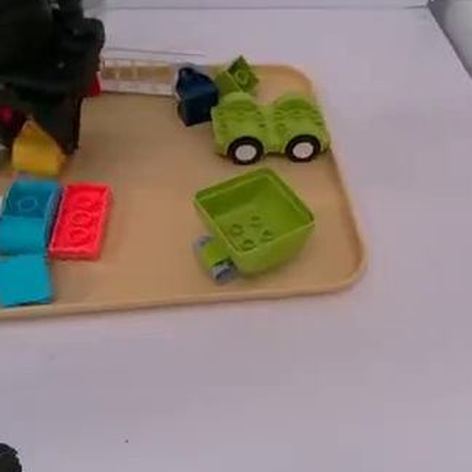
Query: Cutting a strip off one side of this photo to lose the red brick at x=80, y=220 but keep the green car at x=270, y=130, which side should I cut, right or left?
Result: Left
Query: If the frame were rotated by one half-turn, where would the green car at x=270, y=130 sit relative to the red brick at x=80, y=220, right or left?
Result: Left
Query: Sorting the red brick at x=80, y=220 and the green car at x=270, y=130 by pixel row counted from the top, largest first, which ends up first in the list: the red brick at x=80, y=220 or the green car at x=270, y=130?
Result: The red brick
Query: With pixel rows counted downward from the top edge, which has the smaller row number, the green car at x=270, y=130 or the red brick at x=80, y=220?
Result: The green car
